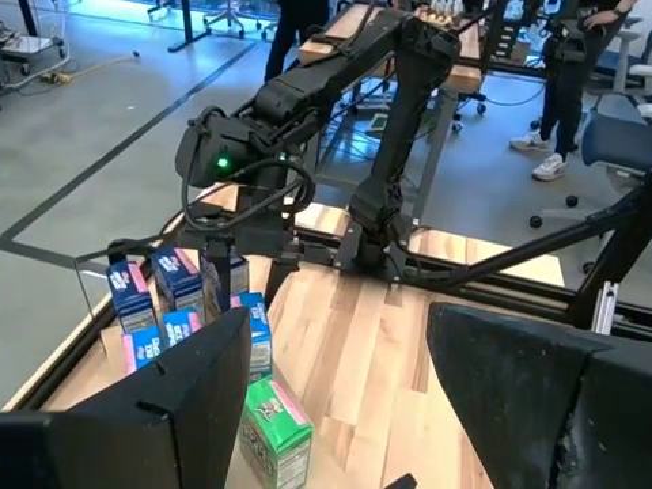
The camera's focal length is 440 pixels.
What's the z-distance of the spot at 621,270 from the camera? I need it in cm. 71.6 cm
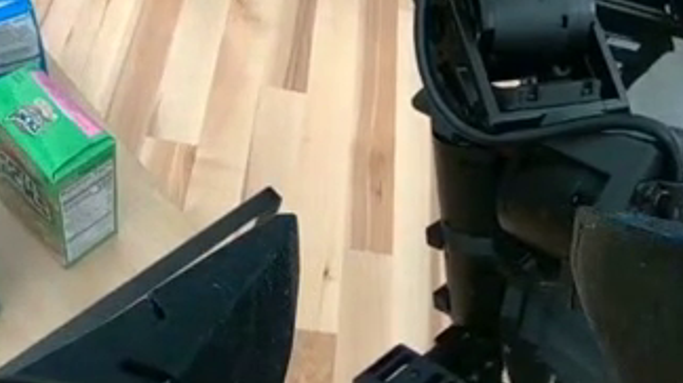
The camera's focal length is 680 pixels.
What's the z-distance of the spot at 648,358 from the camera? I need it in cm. 8.3 cm
